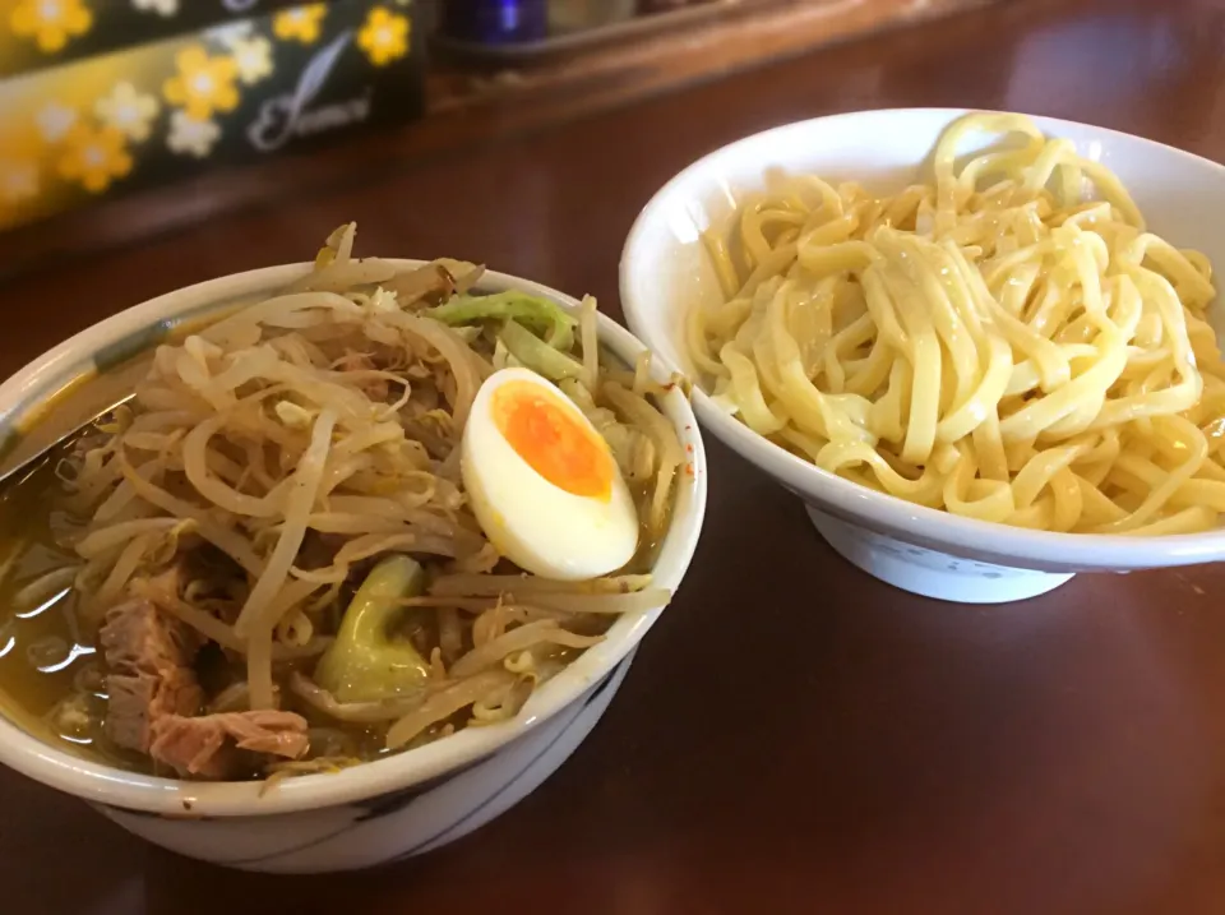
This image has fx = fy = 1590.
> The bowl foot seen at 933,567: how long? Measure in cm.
7.5 cm
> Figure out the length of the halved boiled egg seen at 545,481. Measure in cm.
5.5 cm
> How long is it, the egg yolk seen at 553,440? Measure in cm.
3.9 cm
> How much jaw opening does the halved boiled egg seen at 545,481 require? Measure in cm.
3.7 cm
